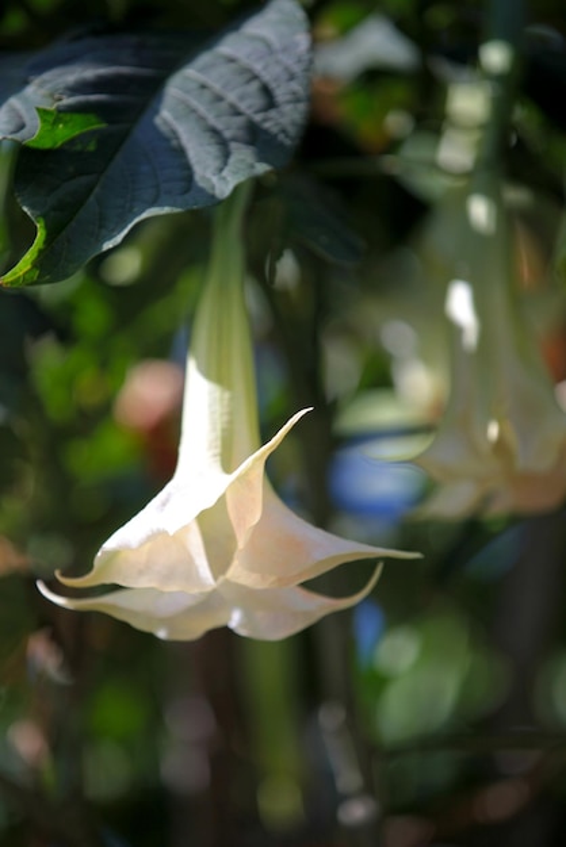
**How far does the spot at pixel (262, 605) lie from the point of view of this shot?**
Roughly 93.3 cm.

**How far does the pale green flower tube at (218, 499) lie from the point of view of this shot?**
Roughly 91.3 cm.

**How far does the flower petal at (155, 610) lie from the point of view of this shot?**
Roughly 93.4 cm.

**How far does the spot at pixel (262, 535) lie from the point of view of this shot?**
Roughly 89.4 cm.

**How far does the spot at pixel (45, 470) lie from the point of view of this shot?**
Roughly 124.2 cm.

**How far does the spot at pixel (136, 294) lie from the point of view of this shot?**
Roughly 124.8 cm.

